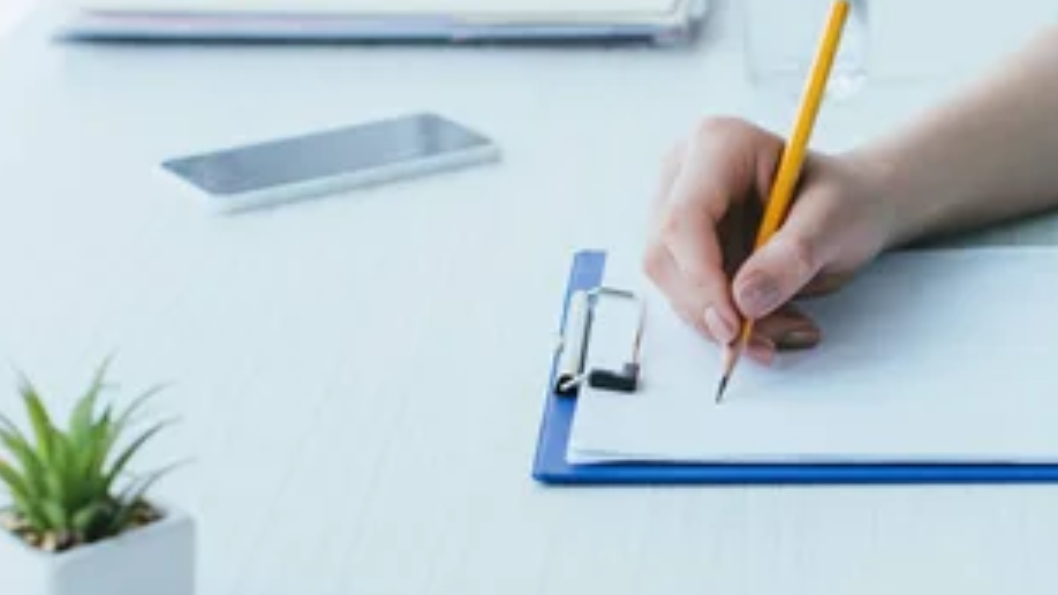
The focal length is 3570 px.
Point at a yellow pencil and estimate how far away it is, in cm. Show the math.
Position in the image: (793, 164)
Edge pixels: (720, 403), (841, 1)
Apparent size = √((841 − 720)² + (403 − 1)²) = 420 px
Actual size ≈ 14.7 cm
Depth = focal length × actual size ÷ apparent size = 3570 × 14.7 ÷ 420 = 125.0 cm
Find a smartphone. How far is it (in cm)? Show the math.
Position in the image: (330, 160)
Edge pixels: (171, 174), (489, 140)
Apparent size = √((489 − 171)² + (174 − 140)²) = 320 px
Actual size ≈ 12.4 cm
Depth = focal length × actual size ÷ apparent size = 3570 × 12.4 ÷ 320 = 138.3 cm
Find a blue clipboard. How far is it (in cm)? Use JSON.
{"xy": [938, 472], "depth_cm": 112.7}
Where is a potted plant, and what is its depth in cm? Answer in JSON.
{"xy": [81, 544], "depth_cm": 98.3}
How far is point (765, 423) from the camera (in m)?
1.15
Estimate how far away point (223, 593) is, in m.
1.06
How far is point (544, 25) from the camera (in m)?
1.56
